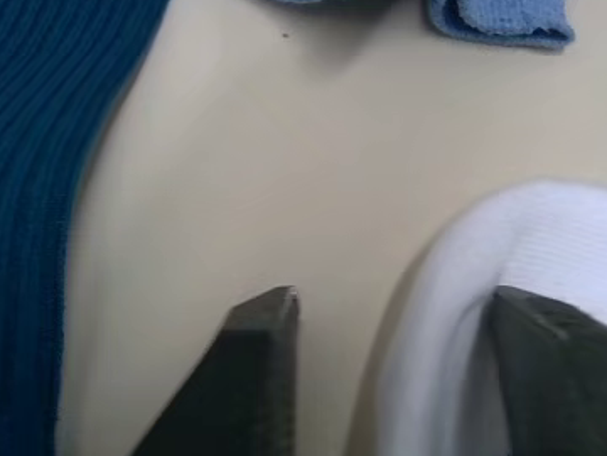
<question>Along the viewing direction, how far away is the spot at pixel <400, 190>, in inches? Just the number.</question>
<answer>4.5</answer>
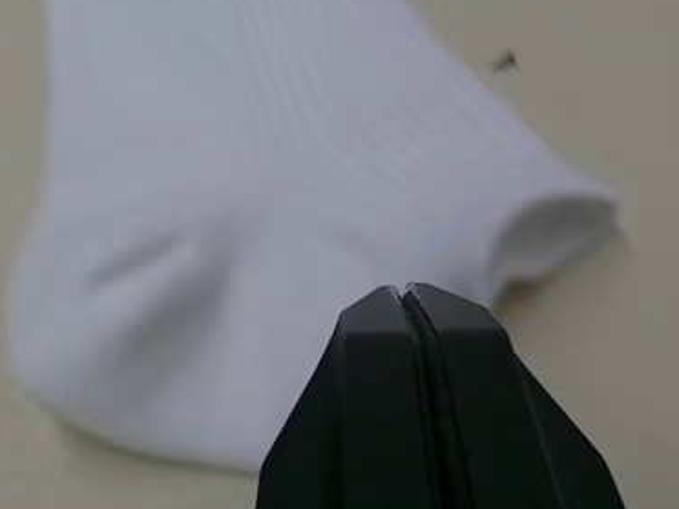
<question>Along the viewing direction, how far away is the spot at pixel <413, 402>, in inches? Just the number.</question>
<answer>2.6</answer>
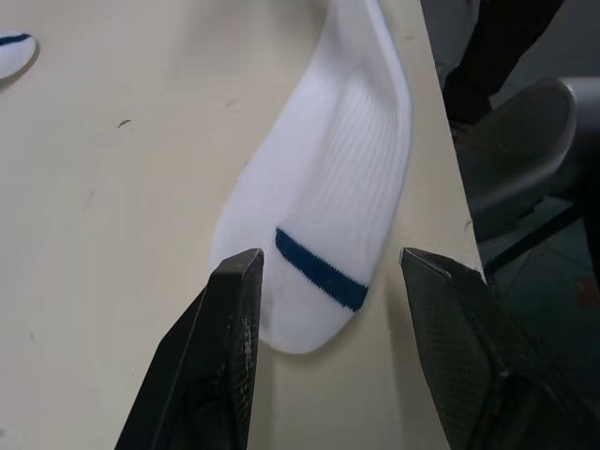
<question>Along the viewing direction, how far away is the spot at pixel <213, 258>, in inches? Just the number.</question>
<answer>5.5</answer>
